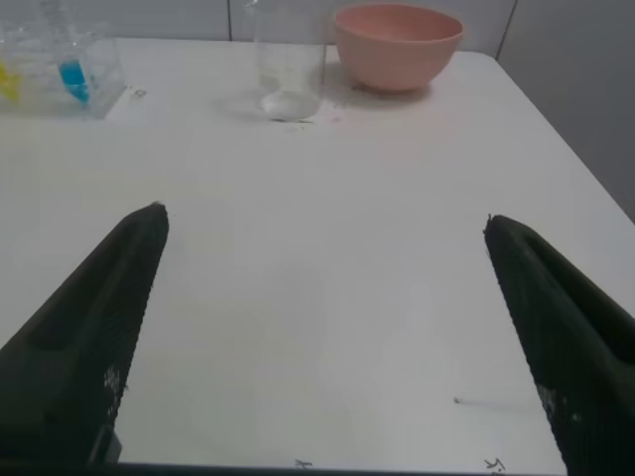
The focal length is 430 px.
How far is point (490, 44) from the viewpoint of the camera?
0.649 metres

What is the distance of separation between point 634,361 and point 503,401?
17.3cm

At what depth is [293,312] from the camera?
0.883 ft

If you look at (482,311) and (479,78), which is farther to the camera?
(479,78)

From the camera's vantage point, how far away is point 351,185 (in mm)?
377

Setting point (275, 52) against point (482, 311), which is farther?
point (275, 52)

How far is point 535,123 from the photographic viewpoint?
489 millimetres

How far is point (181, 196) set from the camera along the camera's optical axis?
351 mm

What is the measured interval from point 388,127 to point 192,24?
0.363 m

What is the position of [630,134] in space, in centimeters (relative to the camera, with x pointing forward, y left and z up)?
(75.2, -52.5, 17.5)

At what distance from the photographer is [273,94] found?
0.444 meters

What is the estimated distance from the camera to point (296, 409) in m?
0.223

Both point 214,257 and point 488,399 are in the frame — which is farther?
point 214,257

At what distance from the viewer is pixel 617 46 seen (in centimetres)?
65.4

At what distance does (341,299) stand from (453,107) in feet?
1.072

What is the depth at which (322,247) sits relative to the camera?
315mm

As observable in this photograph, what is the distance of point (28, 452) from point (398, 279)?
25.7 cm

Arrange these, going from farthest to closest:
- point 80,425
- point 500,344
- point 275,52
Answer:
point 275,52, point 500,344, point 80,425

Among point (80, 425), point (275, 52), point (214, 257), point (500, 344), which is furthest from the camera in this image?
point (275, 52)

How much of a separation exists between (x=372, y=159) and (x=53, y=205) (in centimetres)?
27.9

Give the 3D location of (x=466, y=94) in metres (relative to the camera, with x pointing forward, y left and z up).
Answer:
(0.538, -0.181, 0.176)

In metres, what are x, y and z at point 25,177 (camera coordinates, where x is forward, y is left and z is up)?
(0.356, 0.253, 0.052)

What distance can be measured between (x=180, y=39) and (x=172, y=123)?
0.884ft
